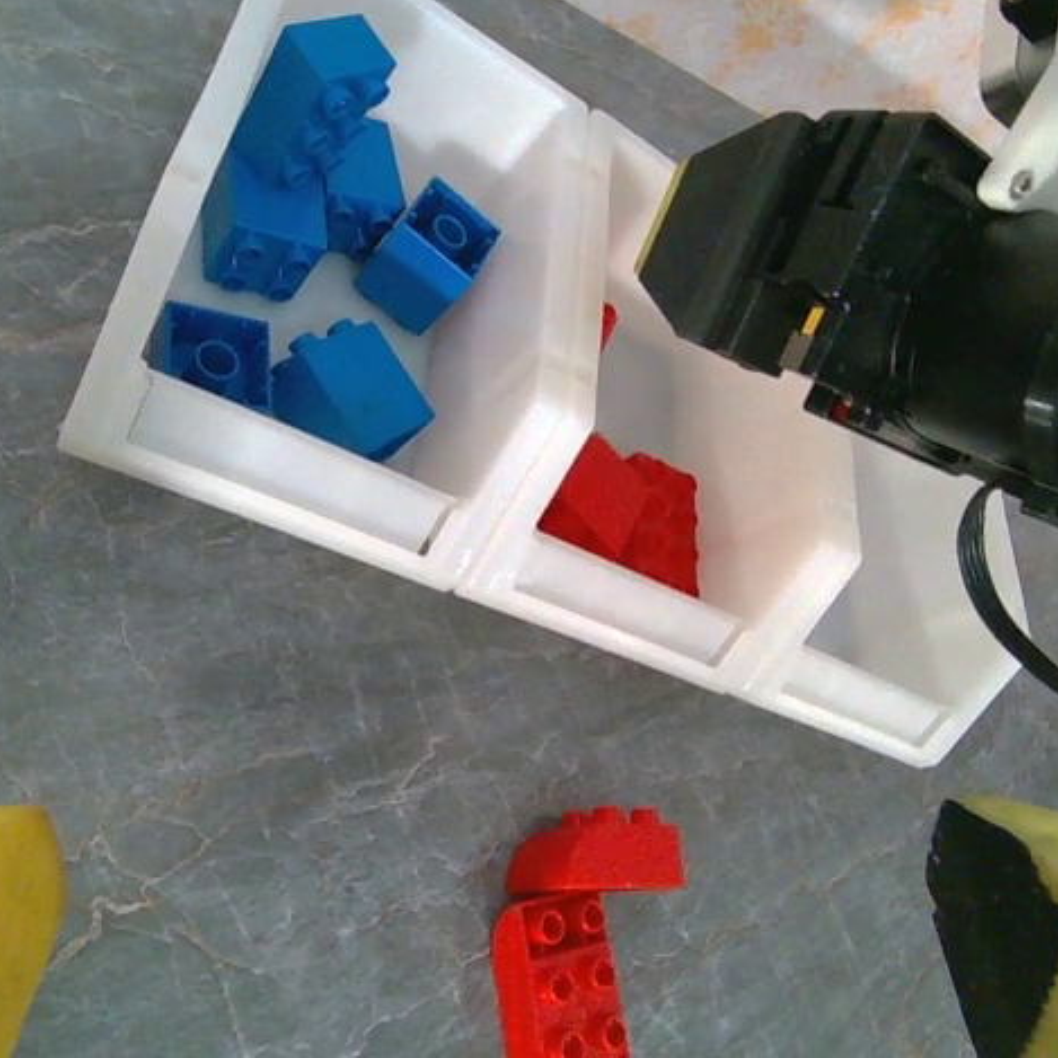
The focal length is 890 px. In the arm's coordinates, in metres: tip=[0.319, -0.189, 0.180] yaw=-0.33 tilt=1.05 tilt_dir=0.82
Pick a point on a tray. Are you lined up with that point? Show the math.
Tray: pixel (443, 549)
Going straight down, the gripper lands at: (105, 911)
Gap right in the image ≈ 0.071 m
Gap up in the image ≈ 0.099 m
Image right, in the arm's axes = (cos(yaw), sin(yaw)) = (cos(-0.33), sin(-0.33)) = (0.946, -0.324)
Image up, in the arm's axes = (-sin(yaw), cos(yaw)) = (0.324, 0.946)
Move = gap right × image right + gap up × image up = 0.071 × (0.946, -0.324) + 0.099 × (0.324, 0.946) = (0.099, 0.071) m
New position = tip + move = (0.319, -0.189) + (0.099, 0.071) = (0.418, -0.118) m
Length of the move = √(0.099² + 0.071²) = 0.122 m
Lined up (within 0.02 m)? 0.122 ≥ 0.02, so no
